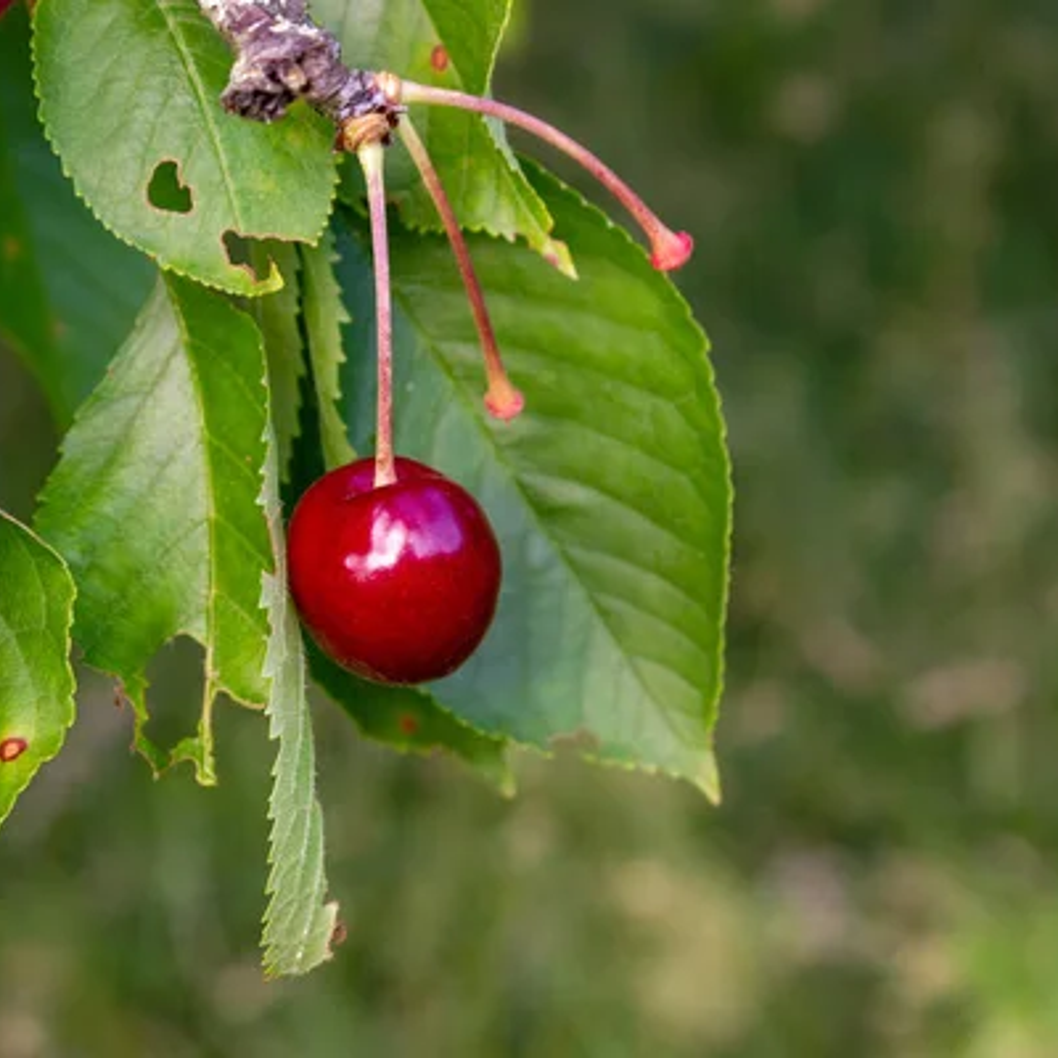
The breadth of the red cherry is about 2.0 cm.
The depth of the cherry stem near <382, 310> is 22.4 cm.
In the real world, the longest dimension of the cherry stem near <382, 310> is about 2.9 cm.
